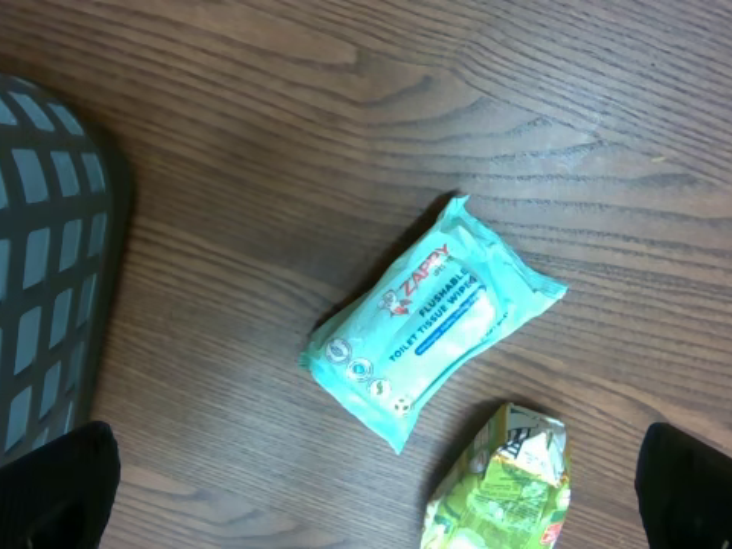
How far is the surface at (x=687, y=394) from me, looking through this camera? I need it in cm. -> Approximately 28.4 centimetres.
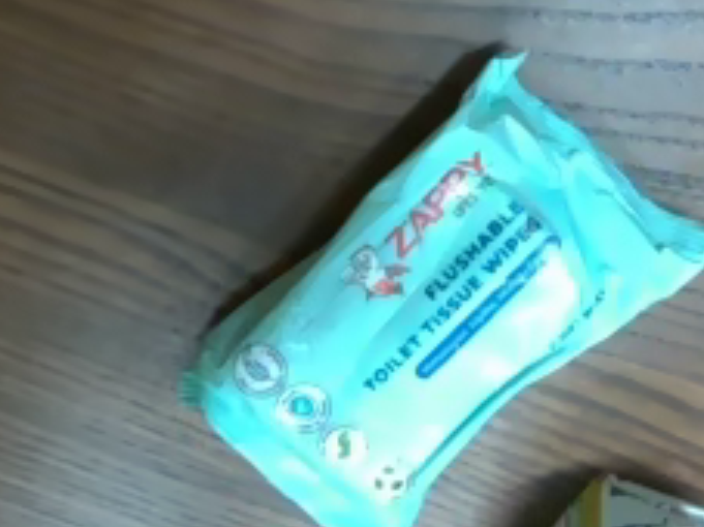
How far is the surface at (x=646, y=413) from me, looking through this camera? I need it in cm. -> Approximately 29.3 centimetres.
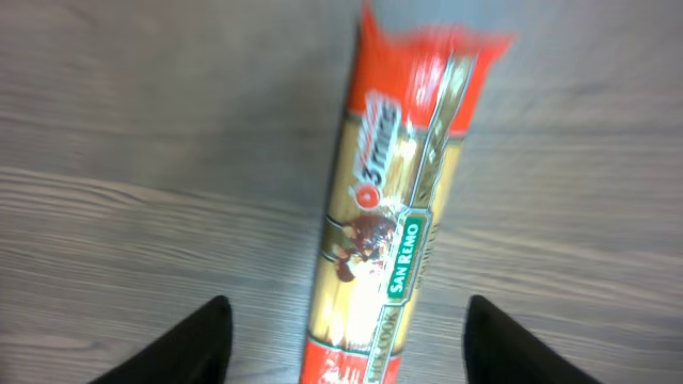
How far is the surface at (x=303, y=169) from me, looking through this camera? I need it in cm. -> Approximately 26.8 centimetres.
